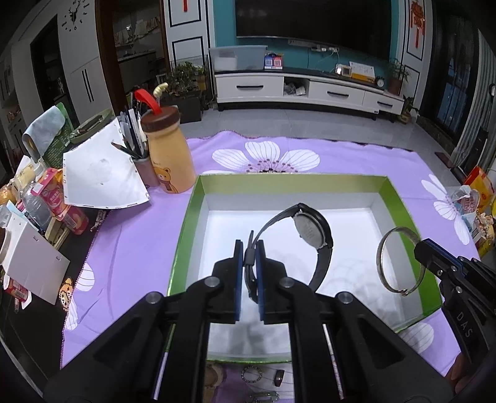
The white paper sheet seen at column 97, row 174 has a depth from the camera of 26.4 cm.
